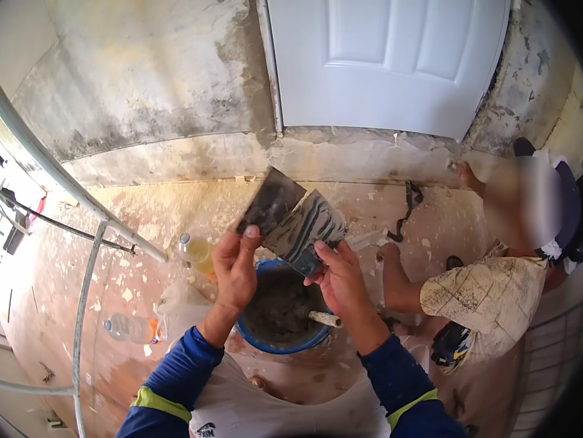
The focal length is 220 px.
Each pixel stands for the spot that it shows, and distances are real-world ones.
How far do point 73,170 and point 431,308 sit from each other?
1934mm

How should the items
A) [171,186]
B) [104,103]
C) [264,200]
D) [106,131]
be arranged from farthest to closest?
[171,186] > [106,131] > [104,103] > [264,200]

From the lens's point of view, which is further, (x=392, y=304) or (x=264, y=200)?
(x=392, y=304)

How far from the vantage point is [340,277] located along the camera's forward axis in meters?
0.337

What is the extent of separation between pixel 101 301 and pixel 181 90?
1051 mm

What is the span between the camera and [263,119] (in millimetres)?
760

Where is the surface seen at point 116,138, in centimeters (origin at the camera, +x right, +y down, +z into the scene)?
(-82.6, -38.5, 77.2)

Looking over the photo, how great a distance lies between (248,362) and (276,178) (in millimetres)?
713

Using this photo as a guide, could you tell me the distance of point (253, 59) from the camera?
544 millimetres

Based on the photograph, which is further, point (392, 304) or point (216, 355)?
point (392, 304)

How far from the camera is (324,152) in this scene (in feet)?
2.945

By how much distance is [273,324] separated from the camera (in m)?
0.647

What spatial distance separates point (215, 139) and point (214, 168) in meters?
0.181

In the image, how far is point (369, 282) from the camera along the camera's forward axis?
2.721ft

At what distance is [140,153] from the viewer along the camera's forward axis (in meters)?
0.878

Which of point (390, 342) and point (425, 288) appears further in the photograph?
point (425, 288)

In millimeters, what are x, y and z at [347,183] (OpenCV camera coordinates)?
(274, -167, 1054)

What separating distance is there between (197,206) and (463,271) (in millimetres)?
1044

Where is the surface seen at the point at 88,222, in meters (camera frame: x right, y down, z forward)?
(-1.284, 0.034, 0.990)

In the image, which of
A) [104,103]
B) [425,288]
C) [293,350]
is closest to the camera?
[425,288]

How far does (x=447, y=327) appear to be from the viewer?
39.2cm

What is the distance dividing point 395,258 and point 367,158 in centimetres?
46.5

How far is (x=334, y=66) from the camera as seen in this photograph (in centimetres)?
56.9
